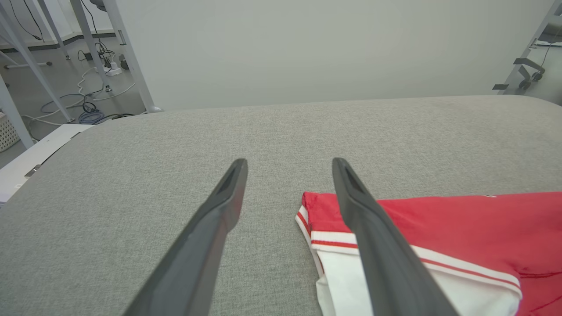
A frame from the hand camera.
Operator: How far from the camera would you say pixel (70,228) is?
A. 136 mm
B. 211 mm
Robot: B
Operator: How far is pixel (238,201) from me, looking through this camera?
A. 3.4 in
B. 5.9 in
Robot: A
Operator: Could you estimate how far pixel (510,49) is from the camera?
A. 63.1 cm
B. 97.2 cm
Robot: A
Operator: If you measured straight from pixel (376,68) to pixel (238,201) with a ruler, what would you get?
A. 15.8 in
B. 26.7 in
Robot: B
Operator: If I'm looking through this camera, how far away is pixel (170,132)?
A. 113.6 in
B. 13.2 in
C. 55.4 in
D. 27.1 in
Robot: B
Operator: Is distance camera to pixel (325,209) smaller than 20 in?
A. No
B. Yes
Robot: B
